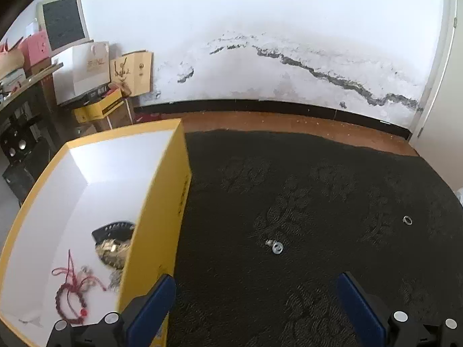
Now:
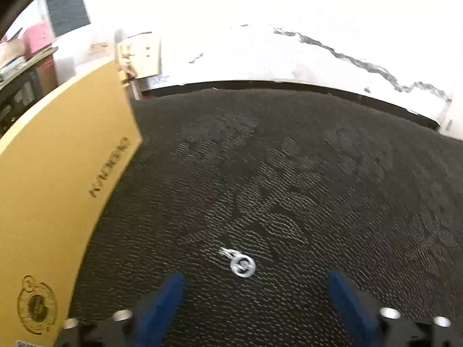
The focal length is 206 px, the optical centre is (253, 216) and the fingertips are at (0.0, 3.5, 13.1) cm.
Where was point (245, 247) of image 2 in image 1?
[277, 239]
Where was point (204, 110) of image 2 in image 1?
[226, 151]
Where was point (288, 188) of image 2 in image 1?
[293, 208]
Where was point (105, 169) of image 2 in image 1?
[181, 198]
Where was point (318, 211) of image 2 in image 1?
[310, 220]
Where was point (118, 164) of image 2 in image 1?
[185, 194]
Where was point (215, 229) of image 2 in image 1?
[259, 231]
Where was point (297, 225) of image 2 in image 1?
[300, 228]
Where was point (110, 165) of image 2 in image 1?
[183, 195]
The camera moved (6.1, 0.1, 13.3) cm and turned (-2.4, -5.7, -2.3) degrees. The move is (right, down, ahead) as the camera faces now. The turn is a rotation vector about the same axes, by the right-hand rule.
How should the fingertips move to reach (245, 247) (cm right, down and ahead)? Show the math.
Match in image 1: (277, 239)
Lens distortion: small
Without the rotation = (277, 239) rotated by (2.4, 5.7, 2.3) degrees = (297, 232)
Parallax in x = 297 − 245 = 52 px
Pixels from centre = 297 − 253 = 44 px
Depth = (focal length × move right − pixels from centre × move ahead) ÷ parallax = (206 × 6.1 − 44 × 13.3) ÷ 52 = (1256.6 − 585.2) ÷ 52 = 671.4 ÷ 52 = 12.9 cm
Right of the camera = (x − centre x) × depth ÷ focal length = (245 − 253) × 12.9 ÷ 206 = -0.5 cm
Down from the camera = (y − centre y) × depth ÷ focal length = (247 − 216) × 12.9 ÷ 206 = 1.9 cm
From the fingertips = (right, down, depth) − fingertips = (-0.5, 1.9, 12.9) − (0.0, 3.5, 13.1) = (-0.5, -1.6, -0.2) cm
Between the fingers? maybe
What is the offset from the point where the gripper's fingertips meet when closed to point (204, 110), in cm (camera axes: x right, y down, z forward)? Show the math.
Match in image 1: (226, 151)
Lens distortion: too large to triangulate
Estimated depth ≈ 24.1 cm
Right of the camera ≈ -6.5 cm
Down from the camera ≈ -14.0 cm
From the fingertips = (right, down, depth) − fingertips = (-6.5, -14.0, 24.1) − (0.0, 3.5, 13.1) = (-6.5, -17.5, 11.0) cm
Between the fingers? no
